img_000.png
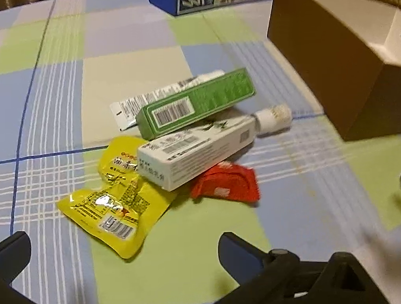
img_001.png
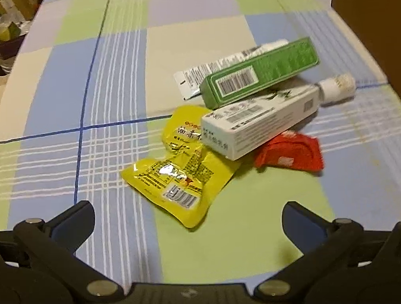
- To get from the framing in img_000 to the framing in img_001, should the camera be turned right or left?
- Left.
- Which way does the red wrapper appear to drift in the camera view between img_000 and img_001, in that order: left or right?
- Right.
